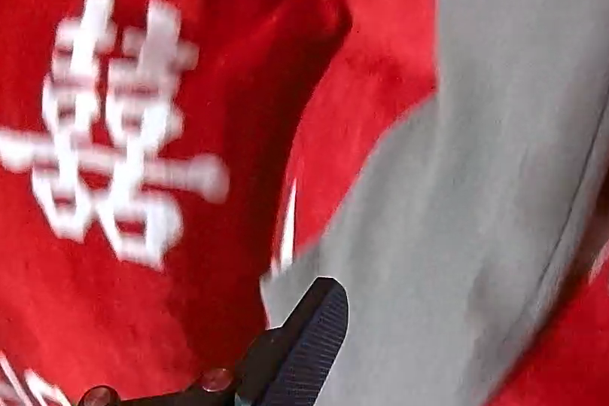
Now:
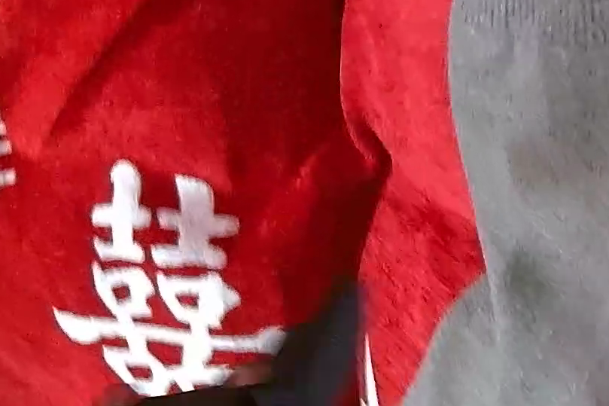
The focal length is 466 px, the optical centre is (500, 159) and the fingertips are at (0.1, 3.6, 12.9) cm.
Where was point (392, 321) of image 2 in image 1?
[325, 159]
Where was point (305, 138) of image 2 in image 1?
out of view
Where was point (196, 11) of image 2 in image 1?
out of view
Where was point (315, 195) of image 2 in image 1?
[275, 42]
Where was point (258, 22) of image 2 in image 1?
out of view
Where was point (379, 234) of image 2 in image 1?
[326, 85]
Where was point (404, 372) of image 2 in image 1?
[328, 204]
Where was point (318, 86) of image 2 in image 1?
out of view
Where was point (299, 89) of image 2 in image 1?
out of view
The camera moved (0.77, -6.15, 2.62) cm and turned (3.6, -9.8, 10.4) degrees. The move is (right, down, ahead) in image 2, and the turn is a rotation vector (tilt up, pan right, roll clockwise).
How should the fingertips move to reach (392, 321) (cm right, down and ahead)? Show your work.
In image 1: (325, 159)
Lens distortion: too large to triangulate
Estimated depth ≈ 28.5 cm
Right of the camera ≈ -7.1 cm
Down from the camera ≈ 10.5 cm
From the fingertips = (right, down, depth) − fingertips = (-7.1, 10.5, 28.5) − (0.1, 3.6, 12.9) = (-7.2, 6.9, 15.6) cm
Between the fingers? no
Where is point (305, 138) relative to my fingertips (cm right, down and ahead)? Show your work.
In image 1: out of view, so can't triangulate
Estimated depth ≈ 28.2 cm
Right of the camera ≈ -12.6 cm
Down from the camera ≈ -1.3 cm
From the fingertips = (right, down, depth) − fingertips = (-12.6, -1.3, 28.2) − (0.1, 3.6, 12.9) = (-12.7, -4.9, 15.3) cm
Between the fingers? no
